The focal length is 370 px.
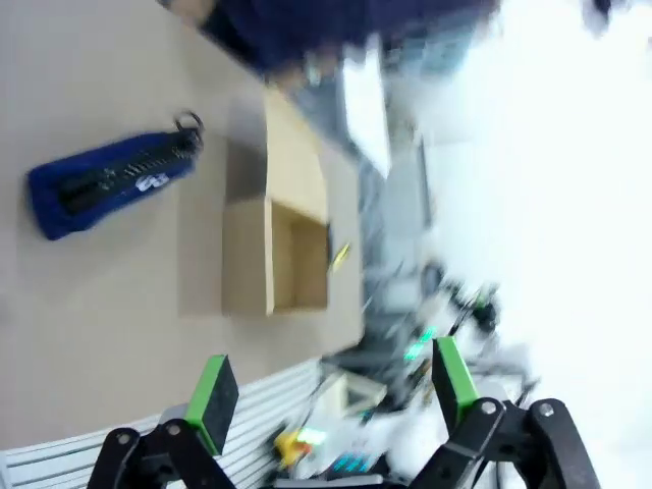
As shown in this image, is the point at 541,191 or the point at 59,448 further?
the point at 541,191

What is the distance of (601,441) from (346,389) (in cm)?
362.9

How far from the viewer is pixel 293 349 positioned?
787 millimetres

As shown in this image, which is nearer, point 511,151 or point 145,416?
point 145,416

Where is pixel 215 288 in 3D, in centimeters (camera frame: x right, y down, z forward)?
(-17.7, 6.1, 56.5)

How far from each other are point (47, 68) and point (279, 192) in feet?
1.335

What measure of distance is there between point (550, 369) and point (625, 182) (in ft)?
7.556

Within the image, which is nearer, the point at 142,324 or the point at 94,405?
the point at 94,405

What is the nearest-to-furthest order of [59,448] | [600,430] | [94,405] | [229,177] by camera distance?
[94,405] → [59,448] → [229,177] → [600,430]

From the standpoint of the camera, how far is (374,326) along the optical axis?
105.38 inches

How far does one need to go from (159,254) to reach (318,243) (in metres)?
0.379

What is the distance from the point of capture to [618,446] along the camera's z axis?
2807mm

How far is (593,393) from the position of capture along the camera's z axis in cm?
311.9

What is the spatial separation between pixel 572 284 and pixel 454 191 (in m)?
1.745

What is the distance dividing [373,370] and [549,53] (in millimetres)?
4190

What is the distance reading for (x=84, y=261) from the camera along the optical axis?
1.143 feet

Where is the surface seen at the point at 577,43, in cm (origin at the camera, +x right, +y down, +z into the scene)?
(308.1, -255.6, 329.9)

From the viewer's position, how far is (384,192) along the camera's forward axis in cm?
455.6

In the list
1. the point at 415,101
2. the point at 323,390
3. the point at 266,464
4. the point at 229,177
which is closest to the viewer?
the point at 229,177

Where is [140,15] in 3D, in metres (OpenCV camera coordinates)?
(-0.272, -0.340, 0.410)

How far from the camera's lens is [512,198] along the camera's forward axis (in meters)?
3.804

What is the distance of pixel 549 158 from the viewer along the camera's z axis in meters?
3.633

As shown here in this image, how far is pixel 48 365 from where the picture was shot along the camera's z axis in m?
0.288
